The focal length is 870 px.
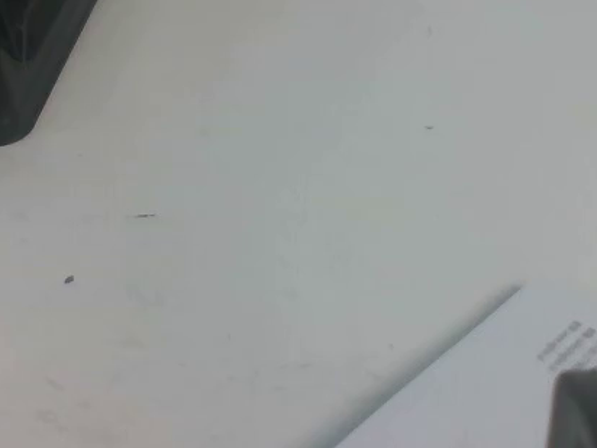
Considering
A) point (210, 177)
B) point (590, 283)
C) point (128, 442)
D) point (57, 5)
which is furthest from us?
point (57, 5)

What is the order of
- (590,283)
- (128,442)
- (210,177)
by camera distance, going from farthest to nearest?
1. (210,177)
2. (590,283)
3. (128,442)

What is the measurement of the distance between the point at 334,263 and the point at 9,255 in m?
0.130

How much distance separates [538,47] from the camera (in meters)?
0.481

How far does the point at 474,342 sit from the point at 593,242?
3.07 inches

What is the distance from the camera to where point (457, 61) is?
1.543 feet

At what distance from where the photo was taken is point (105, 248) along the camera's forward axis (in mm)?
352

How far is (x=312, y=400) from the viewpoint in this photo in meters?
0.286

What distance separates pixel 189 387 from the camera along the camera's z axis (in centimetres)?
29.2

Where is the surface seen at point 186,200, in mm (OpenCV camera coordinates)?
(-49, -10, 378)

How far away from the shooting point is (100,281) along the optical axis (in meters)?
0.336

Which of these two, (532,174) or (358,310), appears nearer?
(358,310)

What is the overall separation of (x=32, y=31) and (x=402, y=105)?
19.3 cm

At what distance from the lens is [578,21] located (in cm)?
50.4

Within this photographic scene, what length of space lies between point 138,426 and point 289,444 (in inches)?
1.94

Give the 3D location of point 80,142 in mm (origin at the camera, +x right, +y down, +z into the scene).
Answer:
(-104, -39, 416)

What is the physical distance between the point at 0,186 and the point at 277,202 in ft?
0.408

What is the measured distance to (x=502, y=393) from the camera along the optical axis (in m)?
0.285

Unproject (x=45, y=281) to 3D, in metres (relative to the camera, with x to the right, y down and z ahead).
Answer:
(-0.098, 0.022, 0.337)

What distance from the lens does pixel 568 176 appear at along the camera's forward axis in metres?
0.385

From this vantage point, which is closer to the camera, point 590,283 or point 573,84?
point 590,283

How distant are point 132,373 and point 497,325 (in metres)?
0.129

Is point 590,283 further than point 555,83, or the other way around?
point 555,83
